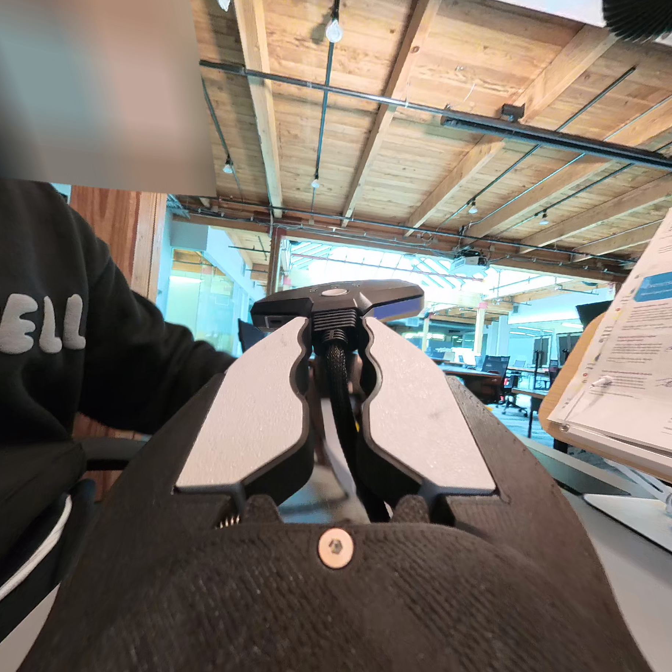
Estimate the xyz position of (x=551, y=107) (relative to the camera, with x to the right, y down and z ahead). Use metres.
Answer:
(2.088, -2.206, 2.950)

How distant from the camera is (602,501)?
0.419m

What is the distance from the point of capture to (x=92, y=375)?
36.4 centimetres

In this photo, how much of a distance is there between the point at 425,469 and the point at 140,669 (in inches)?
2.16

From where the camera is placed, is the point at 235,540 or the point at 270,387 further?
the point at 270,387

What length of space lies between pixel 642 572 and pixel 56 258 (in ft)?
2.135

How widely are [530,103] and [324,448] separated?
12.256 ft

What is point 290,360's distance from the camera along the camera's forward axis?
100 mm

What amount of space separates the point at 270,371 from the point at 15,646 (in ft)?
0.768

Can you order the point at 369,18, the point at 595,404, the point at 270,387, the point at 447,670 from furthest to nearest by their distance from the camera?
1. the point at 369,18
2. the point at 595,404
3. the point at 270,387
4. the point at 447,670

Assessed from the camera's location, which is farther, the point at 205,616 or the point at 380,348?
the point at 380,348

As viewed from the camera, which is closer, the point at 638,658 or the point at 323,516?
the point at 638,658

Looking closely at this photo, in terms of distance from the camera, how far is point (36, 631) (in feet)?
0.557

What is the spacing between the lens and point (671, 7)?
790mm

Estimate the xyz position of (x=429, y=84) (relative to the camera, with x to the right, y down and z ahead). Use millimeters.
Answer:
(872, -2332, 2834)

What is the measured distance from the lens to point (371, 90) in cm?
296.4

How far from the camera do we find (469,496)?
6.1 centimetres

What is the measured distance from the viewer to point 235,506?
0.063 meters

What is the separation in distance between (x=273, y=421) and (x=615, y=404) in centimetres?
48.8

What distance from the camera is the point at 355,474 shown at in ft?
0.372

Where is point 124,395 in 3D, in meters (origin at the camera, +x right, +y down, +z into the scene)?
(-0.278, 0.080, 0.386)

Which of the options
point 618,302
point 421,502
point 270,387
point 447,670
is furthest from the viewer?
point 618,302
